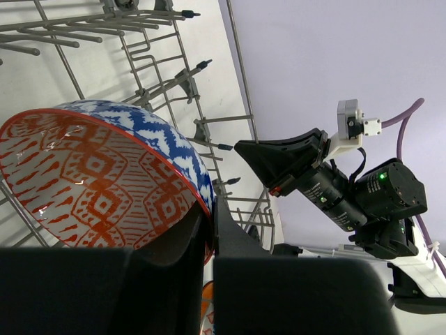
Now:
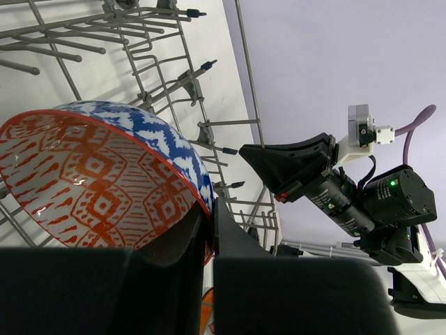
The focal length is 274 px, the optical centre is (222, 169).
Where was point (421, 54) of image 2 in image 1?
[412, 53]
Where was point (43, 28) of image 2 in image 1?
[46, 23]
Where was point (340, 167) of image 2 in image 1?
[331, 161]
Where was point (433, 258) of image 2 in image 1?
[430, 251]
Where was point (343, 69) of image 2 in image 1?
[337, 70]
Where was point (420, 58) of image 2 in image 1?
[412, 58]
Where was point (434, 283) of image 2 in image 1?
[432, 277]
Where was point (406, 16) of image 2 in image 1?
[396, 17]
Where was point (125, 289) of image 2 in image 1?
on the gripper
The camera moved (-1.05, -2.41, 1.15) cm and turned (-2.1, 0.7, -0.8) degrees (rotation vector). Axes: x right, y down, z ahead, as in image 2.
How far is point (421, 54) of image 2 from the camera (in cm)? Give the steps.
Match in image 1: (412, 53)
Lens distortion: small
Corrected for the turn = (412, 53) rotated by (2.1, -0.7, 0.8) degrees = (412, 45)
Parallax in x = 412 - 421 = -9 px, too small to triangulate
Depth by eye: about 56.6 cm
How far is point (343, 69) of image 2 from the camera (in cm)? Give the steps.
Match in image 1: (337, 70)
Lens distortion: small
Corrected for the turn = (337, 70) rotated by (2.1, -0.7, 0.8) degrees = (336, 61)
Parallax in y = 61 - 69 = -8 px, too small to triangulate
Depth by eye: about 63.9 cm
